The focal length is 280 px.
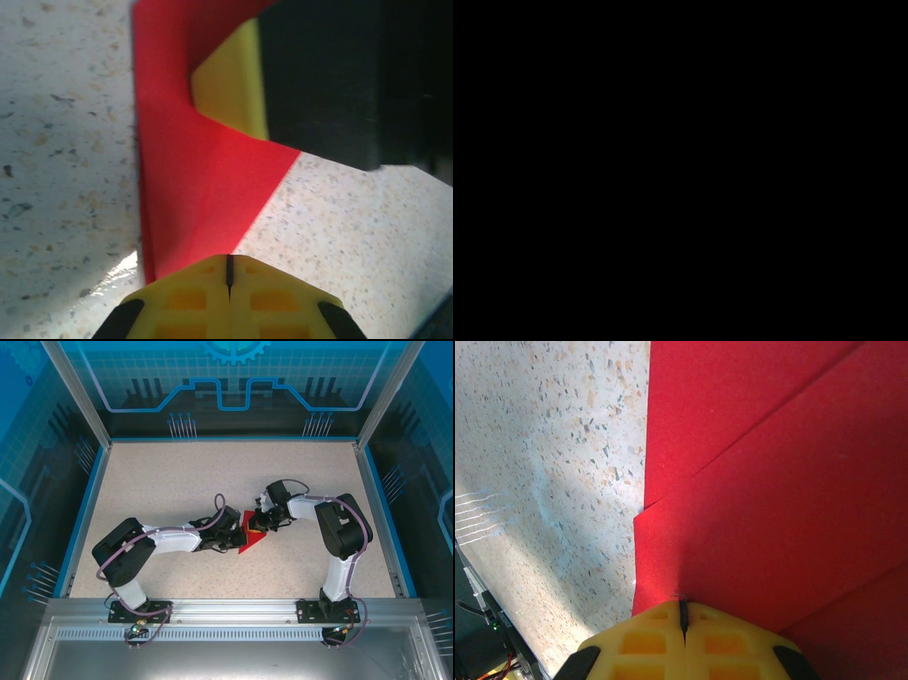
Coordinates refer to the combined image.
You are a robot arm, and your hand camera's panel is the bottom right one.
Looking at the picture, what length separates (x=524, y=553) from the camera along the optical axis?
21.9 cm

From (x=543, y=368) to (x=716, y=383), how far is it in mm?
82

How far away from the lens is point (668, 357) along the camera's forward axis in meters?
0.065

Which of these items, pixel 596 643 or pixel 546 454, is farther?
pixel 546 454

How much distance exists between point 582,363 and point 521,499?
0.404 feet

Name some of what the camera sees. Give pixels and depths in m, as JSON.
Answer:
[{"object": "overlapping red layers", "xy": [772, 482], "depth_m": 0.058}]

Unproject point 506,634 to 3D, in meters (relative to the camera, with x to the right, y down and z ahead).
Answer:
(-0.267, 0.184, 0.415)

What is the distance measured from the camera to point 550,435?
0.120m

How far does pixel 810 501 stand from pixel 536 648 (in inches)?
15.40

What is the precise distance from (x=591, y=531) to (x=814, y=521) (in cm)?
9.6

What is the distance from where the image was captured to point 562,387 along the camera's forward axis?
3.95 inches

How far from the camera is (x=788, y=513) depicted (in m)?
0.058

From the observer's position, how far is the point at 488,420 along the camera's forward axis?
0.558ft

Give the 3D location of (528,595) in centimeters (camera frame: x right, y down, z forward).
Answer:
(-14.9, 8.0, 26.5)

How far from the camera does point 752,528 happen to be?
65 mm

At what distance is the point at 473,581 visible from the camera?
1.908 feet

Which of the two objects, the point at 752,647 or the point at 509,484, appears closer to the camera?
the point at 752,647

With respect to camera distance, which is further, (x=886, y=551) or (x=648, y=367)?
(x=648, y=367)
